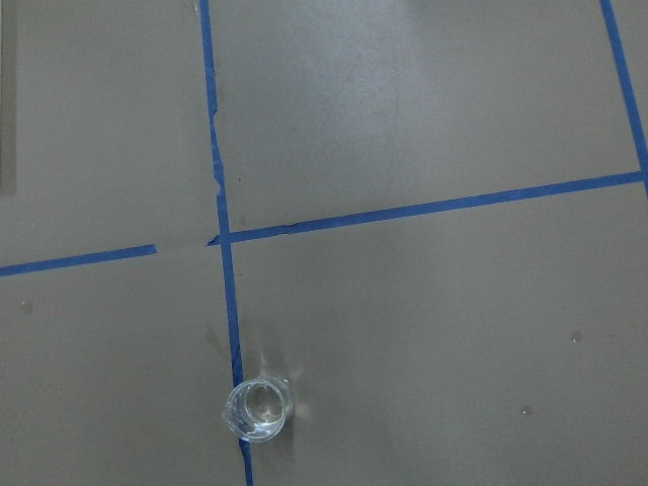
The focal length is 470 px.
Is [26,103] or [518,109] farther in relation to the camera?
[26,103]

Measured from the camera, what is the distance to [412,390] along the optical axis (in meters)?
0.425

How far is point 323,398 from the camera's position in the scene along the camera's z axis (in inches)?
17.02

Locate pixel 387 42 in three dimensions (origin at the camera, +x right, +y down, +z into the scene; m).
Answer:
(0.063, -0.201, 0.473)

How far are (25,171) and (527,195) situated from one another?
1.669 ft

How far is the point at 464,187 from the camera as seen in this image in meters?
0.445

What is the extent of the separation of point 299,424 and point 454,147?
0.983ft

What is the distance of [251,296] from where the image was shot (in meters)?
0.451

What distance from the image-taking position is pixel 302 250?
0.453 m

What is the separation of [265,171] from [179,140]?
0.319 feet

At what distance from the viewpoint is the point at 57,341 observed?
46.4cm

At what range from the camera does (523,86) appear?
45.3 centimetres

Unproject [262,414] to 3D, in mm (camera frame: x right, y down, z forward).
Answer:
(-57, 160, 431)

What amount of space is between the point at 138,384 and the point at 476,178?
37.9 cm

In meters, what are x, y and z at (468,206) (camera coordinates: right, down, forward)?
(0.135, -0.034, 0.443)

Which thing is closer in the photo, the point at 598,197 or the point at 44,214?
the point at 598,197

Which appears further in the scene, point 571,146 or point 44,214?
point 44,214

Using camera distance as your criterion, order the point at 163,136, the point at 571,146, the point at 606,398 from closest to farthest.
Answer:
the point at 606,398
the point at 571,146
the point at 163,136

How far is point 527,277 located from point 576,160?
121mm

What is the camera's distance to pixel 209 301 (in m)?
0.455

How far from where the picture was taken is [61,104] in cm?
49.9

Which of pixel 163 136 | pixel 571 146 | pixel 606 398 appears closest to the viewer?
pixel 606 398

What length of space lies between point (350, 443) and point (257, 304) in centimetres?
15.4
